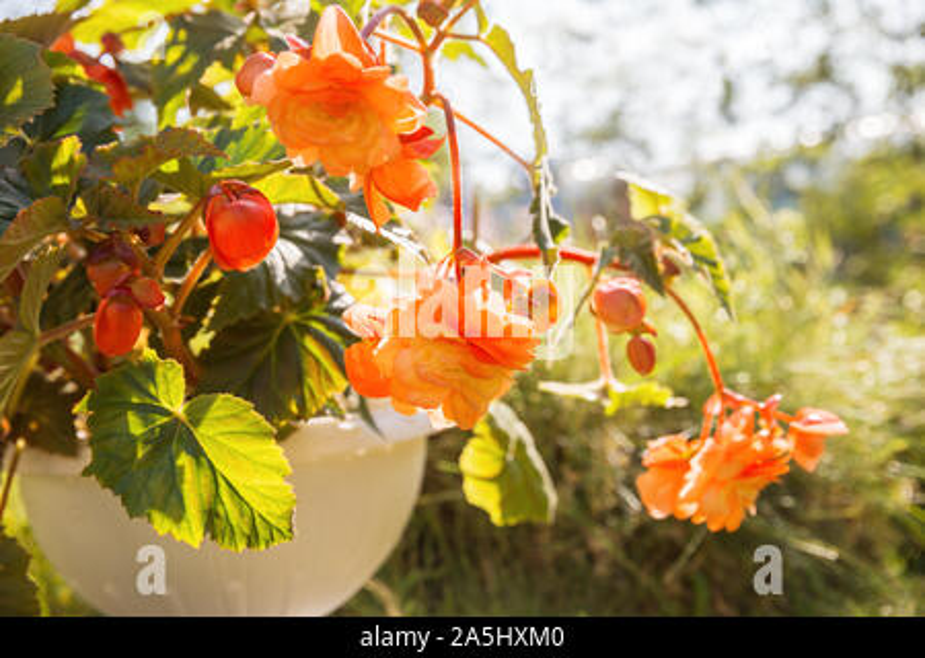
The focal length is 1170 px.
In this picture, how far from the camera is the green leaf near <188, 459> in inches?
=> 24 inches
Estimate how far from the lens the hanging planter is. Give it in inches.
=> 31 inches
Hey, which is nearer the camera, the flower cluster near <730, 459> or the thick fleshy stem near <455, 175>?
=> the thick fleshy stem
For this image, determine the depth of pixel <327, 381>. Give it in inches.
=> 27 inches
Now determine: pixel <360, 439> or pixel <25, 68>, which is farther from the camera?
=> pixel <360, 439>
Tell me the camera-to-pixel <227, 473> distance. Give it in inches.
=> 24 inches
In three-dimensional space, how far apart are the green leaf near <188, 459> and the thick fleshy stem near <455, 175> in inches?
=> 8 inches
